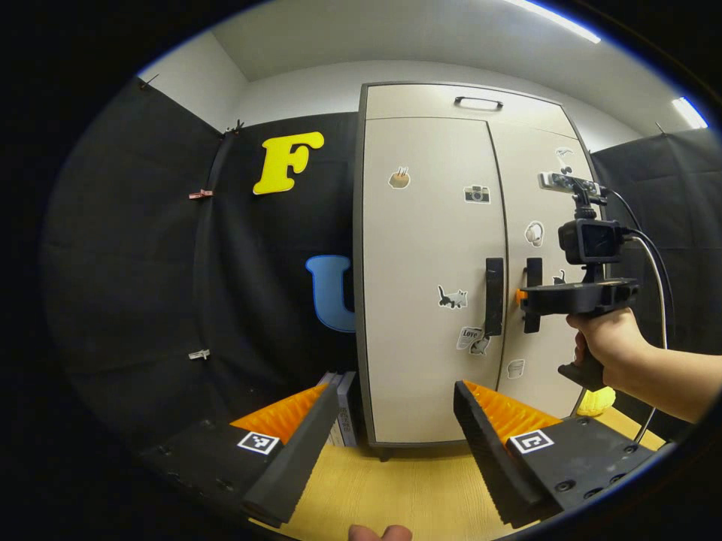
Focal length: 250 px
the spot at pixel (369, 327) camera distance (centimeters): 42.7
closer to viewer the spot at pixel (581, 144) vs the spot at pixel (281, 250): spot at pixel (581, 144)
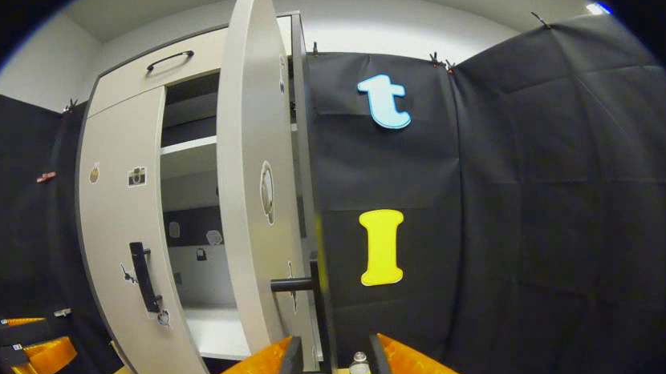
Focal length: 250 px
the spot at pixel (461, 340) camera distance (centimeters): 56.1
closer to viewer the spot at pixel (199, 260) vs the spot at pixel (449, 320): spot at pixel (199, 260)
